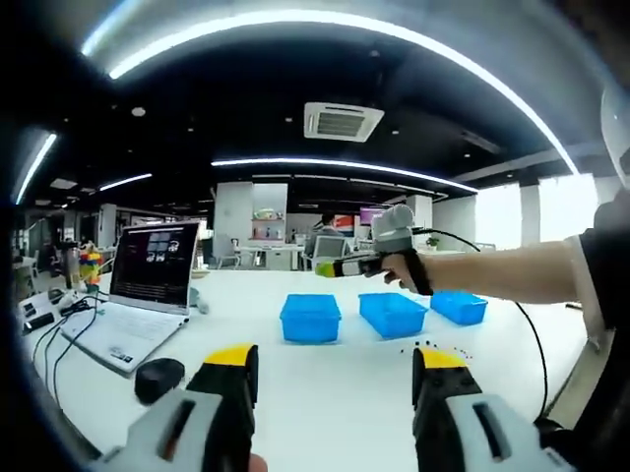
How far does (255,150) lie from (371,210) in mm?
2348

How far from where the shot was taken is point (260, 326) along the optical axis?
0.44 meters

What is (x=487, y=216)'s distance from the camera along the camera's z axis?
3.77m

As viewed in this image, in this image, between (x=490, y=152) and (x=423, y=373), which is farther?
(x=490, y=152)

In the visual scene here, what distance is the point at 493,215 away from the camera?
362.6 centimetres

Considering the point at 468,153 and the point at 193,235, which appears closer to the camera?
the point at 193,235

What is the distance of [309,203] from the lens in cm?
482.5

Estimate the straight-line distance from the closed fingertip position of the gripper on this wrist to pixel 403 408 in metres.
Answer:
0.18

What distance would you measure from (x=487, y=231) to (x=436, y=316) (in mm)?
4765

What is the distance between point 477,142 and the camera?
2302mm

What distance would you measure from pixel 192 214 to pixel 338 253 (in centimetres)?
368.5

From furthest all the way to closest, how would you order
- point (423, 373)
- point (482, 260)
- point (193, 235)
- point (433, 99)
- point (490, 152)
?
point (490, 152), point (433, 99), point (193, 235), point (482, 260), point (423, 373)

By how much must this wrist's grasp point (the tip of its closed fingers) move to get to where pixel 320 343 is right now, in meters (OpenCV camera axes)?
(-0.015, 0.121, 0.254)

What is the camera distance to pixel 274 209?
4.05 metres

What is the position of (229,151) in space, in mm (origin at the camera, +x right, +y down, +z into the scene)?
(-1799, -1876, 3086)

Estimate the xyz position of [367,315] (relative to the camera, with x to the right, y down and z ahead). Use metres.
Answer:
(0.095, 0.148, 0.496)

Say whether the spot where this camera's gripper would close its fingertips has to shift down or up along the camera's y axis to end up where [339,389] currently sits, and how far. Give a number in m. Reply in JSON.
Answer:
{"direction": "down", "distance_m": 0.134}

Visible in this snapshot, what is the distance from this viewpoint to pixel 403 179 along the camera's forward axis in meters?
4.44

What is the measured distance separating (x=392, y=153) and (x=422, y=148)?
1.901 ft

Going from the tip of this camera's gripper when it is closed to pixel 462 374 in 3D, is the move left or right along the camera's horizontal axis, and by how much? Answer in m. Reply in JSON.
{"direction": "right", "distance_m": 0.064}

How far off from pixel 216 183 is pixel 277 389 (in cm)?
499.1

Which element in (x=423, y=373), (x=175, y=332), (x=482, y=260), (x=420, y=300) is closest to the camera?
(x=423, y=373)

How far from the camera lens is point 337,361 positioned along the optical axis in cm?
31.8

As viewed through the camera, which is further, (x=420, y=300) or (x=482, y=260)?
(x=420, y=300)

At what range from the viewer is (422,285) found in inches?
11.67

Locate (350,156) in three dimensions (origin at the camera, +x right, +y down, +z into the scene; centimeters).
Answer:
(40.1, -186.5, 357.8)

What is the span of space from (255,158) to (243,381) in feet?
13.59
